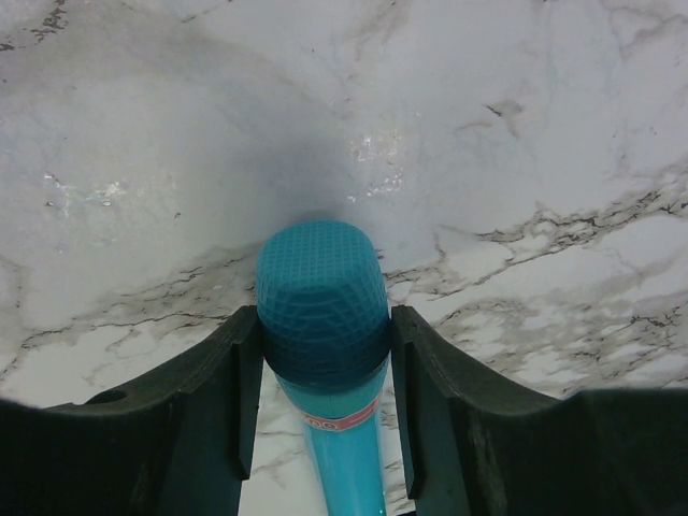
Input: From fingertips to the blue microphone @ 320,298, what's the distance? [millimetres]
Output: Around 31 mm.
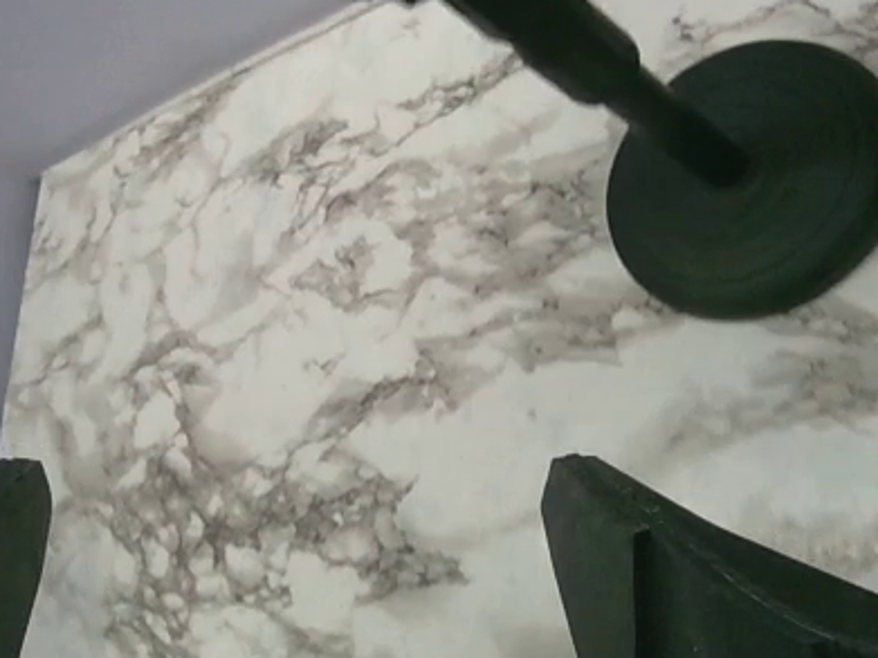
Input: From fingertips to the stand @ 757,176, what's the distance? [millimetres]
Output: Around 255 mm.
